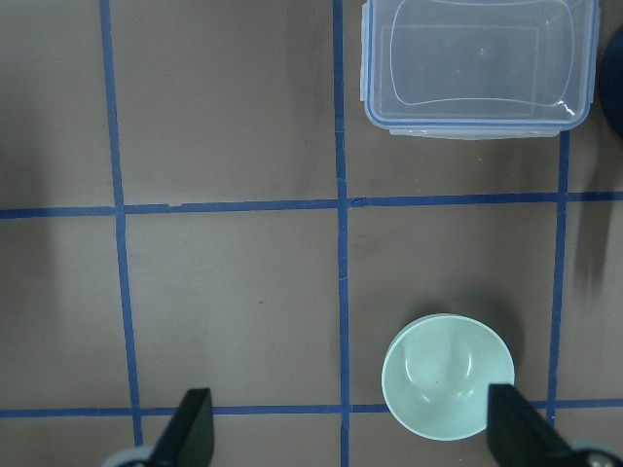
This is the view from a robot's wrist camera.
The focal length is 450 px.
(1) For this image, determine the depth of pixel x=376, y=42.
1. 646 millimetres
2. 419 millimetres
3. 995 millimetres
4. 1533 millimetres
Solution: 2.
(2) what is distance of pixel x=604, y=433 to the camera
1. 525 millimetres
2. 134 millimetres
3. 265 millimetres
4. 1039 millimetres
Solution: 1.
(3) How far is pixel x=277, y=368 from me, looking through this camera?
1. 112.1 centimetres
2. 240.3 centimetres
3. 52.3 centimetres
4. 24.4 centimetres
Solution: 3.
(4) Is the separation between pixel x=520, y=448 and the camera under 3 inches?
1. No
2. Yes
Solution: 1.
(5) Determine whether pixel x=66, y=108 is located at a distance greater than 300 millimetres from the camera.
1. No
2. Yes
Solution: 2.
